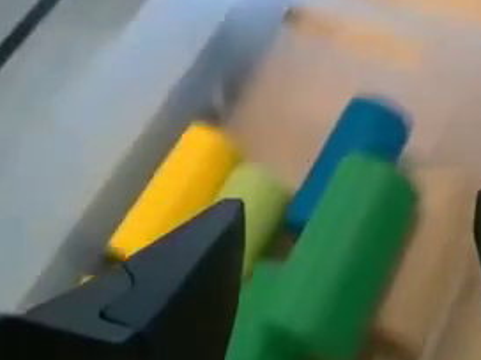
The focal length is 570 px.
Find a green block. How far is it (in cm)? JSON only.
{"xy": [338, 270], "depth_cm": 17.2}
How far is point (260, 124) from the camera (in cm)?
26.8
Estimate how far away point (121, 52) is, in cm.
22.0
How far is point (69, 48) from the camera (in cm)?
159.7
